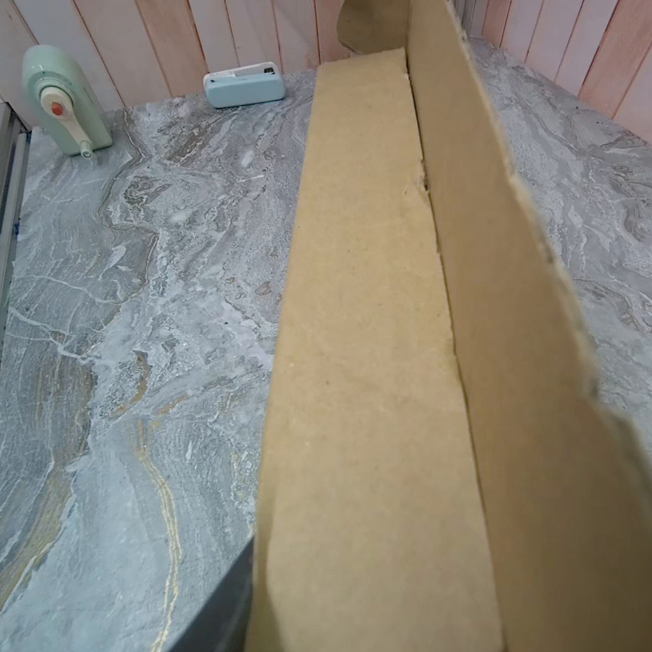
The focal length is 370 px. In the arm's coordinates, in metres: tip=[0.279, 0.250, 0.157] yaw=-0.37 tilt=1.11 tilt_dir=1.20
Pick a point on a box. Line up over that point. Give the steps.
Box: pixel (466, 532)
Spot straight below the gripper: (367, 586)
Error right in the image ≈ 0.018 m
Error up in the image ≈ -0.004 m
Image right, in the arm's axes = (cos(yaw), sin(yaw)) = (cos(-0.37), sin(-0.37)) = (0.932, -0.362)
Image up, in the arm's axes = (-sin(yaw), cos(yaw)) = (0.362, 0.932)
Move = error right · image right + error up · image up = 0.018 · (0.932, -0.362) + (-0.004) · (0.362, 0.932) = (0.015, -0.010) m
New position = tip + move = (0.279, 0.250) + (0.015, -0.010) = (0.294, 0.240) m
Distance to move = √(0.015² + (-0.010)²) = 0.018 m
Already lined up (within 0.02 m)? 0.018 < 0.02, so yes
